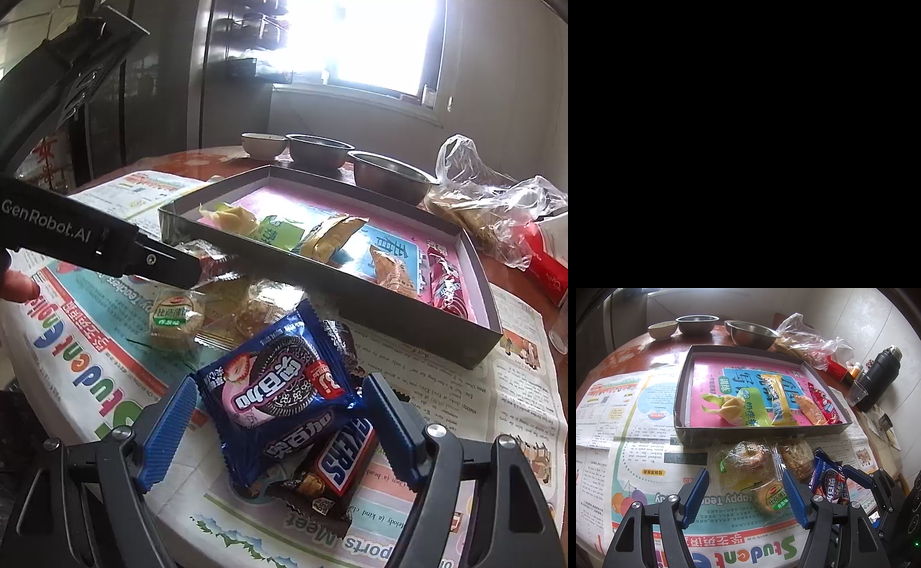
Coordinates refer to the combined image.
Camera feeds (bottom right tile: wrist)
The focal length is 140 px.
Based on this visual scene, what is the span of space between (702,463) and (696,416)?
61 mm

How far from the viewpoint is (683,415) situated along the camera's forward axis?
0.520 ft

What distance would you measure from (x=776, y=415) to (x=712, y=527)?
160 millimetres

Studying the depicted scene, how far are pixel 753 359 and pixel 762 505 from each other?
12.22 inches

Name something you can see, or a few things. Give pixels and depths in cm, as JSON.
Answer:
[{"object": "yellow bar", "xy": [776, 399], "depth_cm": 19.3}, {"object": "round green-labelled cake", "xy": [772, 499], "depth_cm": 11.9}, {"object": "red packet", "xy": [824, 403], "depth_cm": 24.0}, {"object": "grey tray", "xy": [750, 431], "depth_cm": 14.6}, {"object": "newspaper", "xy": [638, 439], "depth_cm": 13.7}, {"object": "plastic bag", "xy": [808, 343], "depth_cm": 34.0}]

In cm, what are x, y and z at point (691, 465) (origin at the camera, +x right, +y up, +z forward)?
(-6.4, -4.1, 14.0)

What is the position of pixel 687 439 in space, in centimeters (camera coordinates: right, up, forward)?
(-6.6, -1.2, 13.7)

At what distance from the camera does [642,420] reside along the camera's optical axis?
152mm

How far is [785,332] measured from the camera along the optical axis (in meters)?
0.365

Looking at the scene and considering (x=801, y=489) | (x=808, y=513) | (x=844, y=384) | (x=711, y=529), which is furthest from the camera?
(x=844, y=384)

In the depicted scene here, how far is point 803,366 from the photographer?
1.123ft

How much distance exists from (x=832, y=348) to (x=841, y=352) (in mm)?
165

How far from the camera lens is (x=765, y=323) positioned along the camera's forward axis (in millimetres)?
1065

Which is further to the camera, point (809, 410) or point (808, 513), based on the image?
point (809, 410)

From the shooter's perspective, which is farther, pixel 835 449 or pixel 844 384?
pixel 844 384

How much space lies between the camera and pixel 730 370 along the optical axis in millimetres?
257

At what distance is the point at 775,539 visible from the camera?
0.113 metres

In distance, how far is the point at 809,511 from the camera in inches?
2.53
